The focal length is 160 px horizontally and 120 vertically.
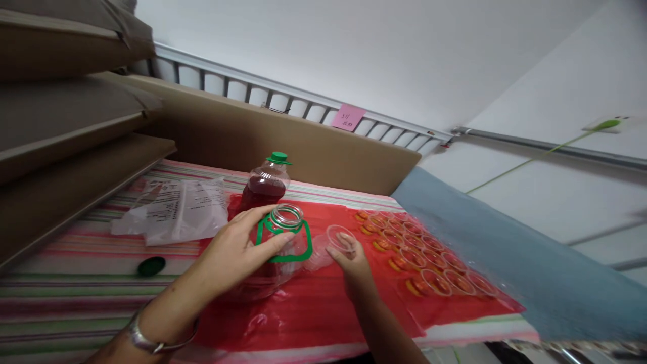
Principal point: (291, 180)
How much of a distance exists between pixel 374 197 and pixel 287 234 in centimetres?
87.8

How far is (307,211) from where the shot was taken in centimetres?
59.9

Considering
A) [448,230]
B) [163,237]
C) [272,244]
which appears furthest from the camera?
[448,230]

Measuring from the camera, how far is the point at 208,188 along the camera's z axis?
486 millimetres

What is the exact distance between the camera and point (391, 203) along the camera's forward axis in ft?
2.970

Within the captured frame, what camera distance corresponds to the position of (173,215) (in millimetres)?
412

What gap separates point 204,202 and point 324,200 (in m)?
0.482

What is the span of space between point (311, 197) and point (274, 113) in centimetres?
52.4

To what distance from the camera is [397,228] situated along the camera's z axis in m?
0.606

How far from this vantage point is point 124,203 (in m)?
0.410

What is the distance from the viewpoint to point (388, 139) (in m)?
0.962

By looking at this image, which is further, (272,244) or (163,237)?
(163,237)

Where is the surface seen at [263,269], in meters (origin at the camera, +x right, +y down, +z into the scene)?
(-0.038, 0.159, 0.214)

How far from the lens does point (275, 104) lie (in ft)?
2.542

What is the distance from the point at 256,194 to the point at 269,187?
4.5 cm

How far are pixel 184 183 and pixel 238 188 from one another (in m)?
0.182

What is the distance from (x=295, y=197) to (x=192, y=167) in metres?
0.470

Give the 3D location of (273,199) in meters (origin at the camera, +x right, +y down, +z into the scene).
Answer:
(-0.052, 0.072, 0.459)

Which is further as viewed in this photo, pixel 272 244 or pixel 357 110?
pixel 357 110

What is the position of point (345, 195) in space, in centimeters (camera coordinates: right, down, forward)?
(28.7, 10.2, 83.1)

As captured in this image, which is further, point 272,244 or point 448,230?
point 448,230

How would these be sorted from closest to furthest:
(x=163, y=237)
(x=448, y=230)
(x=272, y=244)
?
1. (x=272, y=244)
2. (x=163, y=237)
3. (x=448, y=230)

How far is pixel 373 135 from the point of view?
933 mm
